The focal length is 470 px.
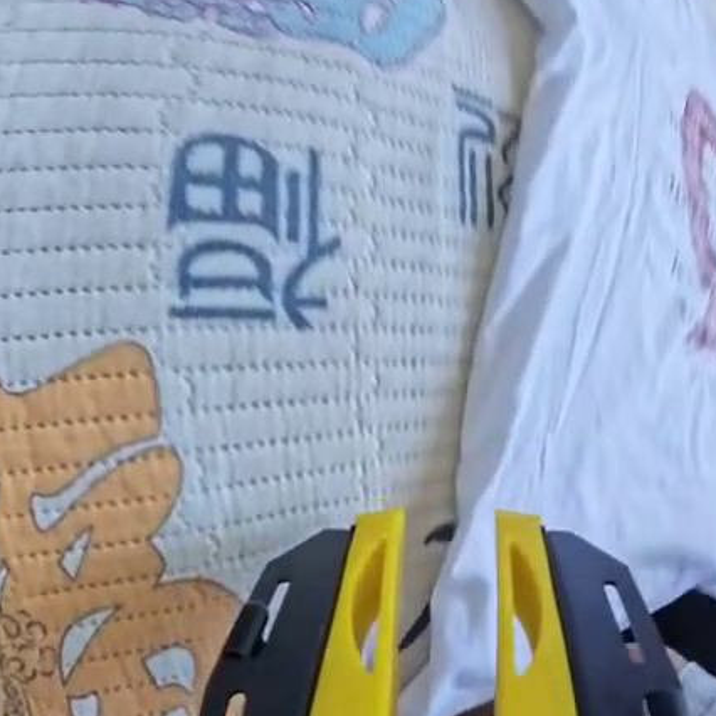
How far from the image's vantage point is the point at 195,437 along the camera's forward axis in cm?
16.6

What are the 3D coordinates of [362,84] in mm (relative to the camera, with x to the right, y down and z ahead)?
(-3, -120, 198)

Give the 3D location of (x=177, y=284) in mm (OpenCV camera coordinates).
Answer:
(-63, -28, 166)

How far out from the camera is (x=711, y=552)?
347 millimetres

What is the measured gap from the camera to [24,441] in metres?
0.140

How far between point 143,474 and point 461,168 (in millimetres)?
187

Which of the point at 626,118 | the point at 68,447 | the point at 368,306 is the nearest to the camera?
the point at 68,447

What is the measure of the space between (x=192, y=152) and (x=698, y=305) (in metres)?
0.367

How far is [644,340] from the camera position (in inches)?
11.05

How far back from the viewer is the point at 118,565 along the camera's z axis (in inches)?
5.91

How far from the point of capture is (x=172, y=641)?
0.510ft

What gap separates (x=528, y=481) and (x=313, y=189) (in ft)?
0.553

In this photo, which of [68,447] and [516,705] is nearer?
[516,705]

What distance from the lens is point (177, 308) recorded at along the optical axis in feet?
0.542

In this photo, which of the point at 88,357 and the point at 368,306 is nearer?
the point at 88,357

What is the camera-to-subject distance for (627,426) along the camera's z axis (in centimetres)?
27.1

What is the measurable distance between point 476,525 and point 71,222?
0.665 ft

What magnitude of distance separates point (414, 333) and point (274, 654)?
0.154 m

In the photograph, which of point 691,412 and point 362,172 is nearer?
point 362,172

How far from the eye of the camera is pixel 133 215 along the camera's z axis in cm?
15.9

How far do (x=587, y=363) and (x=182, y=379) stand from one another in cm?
20.7

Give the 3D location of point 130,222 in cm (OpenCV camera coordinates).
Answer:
(-7.9, -5.0, 15.8)

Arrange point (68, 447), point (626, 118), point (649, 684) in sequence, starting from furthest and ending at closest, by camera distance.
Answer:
point (626, 118), point (68, 447), point (649, 684)
